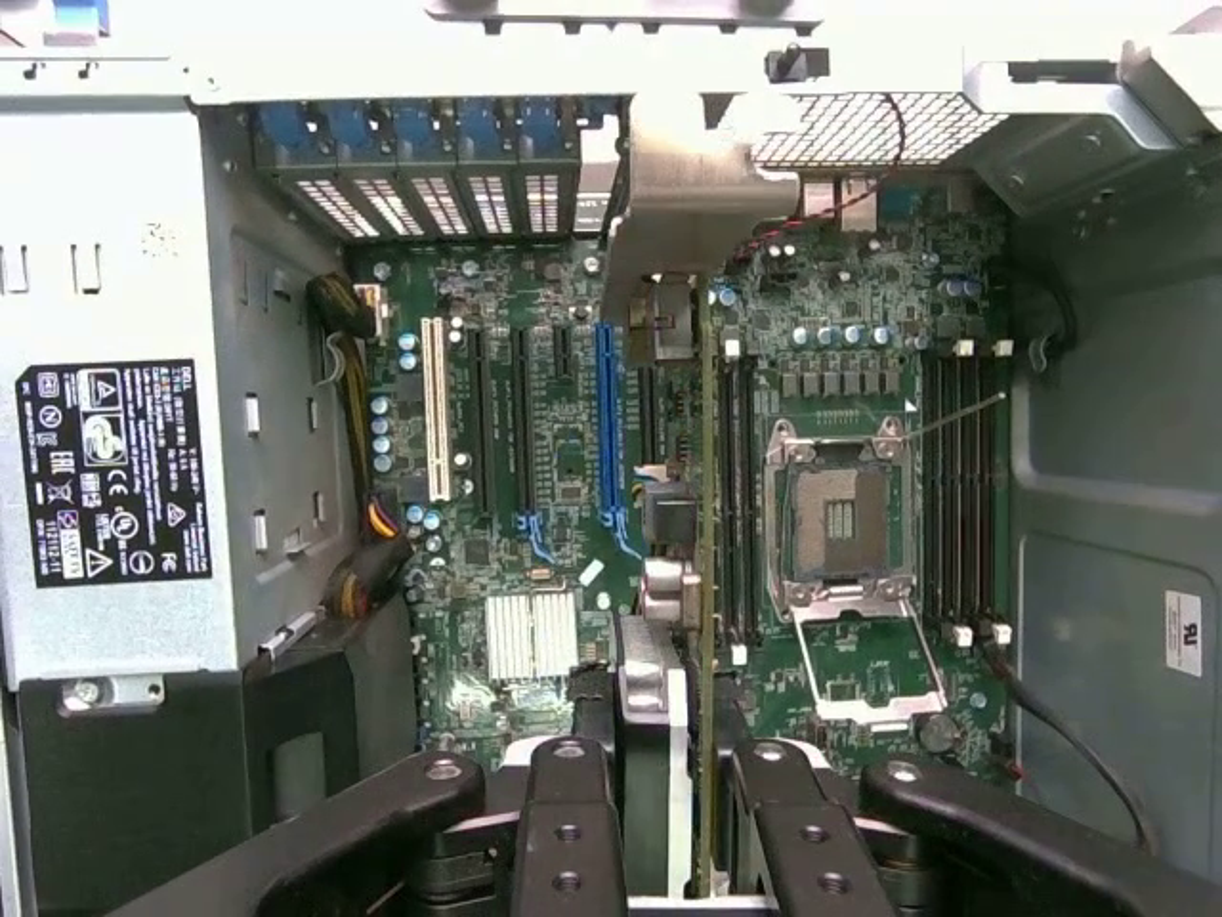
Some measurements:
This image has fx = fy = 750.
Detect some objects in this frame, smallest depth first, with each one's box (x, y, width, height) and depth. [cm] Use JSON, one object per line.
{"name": "green motherboard", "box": [349, 187, 659, 589], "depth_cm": 36.6}
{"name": "silver heatsink", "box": [485, 592, 94, 90], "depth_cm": 37.0}
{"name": "metal CPU socket", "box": [783, 466, 107, 117], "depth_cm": 37.9}

